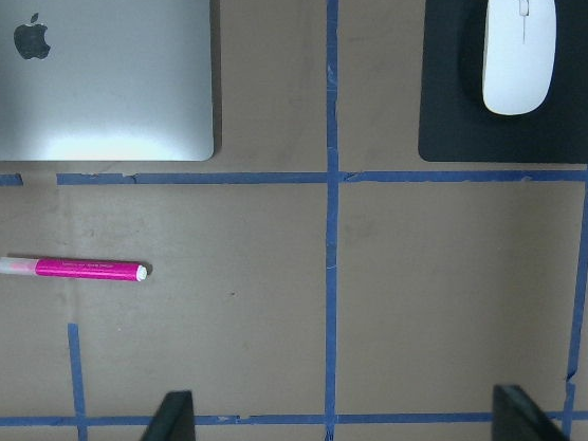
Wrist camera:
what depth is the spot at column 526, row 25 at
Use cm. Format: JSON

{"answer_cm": 40}

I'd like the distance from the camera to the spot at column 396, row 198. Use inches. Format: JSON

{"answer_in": 18}

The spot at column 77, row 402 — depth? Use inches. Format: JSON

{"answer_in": 19}

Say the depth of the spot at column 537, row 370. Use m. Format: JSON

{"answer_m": 0.48}

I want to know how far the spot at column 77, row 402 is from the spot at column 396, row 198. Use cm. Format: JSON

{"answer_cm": 37}

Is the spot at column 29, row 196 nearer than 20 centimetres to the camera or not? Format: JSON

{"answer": false}

